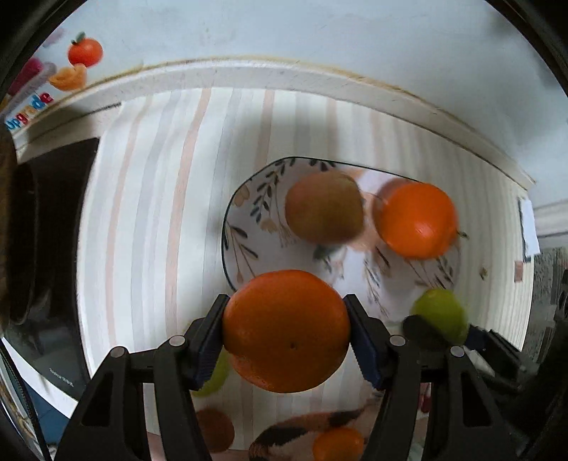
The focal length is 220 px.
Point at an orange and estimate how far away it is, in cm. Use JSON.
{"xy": [287, 327], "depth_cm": 8.0}
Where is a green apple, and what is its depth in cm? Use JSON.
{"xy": [438, 306], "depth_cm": 11.8}
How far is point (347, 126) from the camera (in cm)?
24.1
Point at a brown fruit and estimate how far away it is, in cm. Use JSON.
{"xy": [324, 204], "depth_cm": 16.0}
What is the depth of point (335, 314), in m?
0.09
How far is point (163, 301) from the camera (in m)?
0.20
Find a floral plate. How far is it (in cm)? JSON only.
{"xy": [259, 244], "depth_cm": 20.3}
